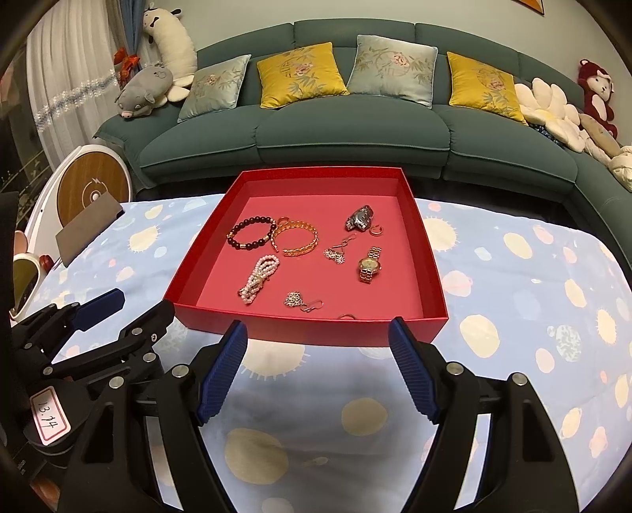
the shallow red tray at pixel (428, 252) vs the gold watch at pixel (369, 265) farther: gold watch
measured distance the spot at pixel (244, 90) to the gold watch at pixel (369, 265) (metres): 1.342
estimated depth of the spot at pixel (233, 228) (metres): 0.318
the shallow red tray at pixel (428, 252) to the planet-print tablecloth at pixel (513, 276) straight line (metres): 0.139
estimated depth of the silver watch at pixel (359, 217) (metres): 0.299
the silver watch at pixel (359, 217) distance from the green sofa at pixel (356, 130) (metres): 0.577
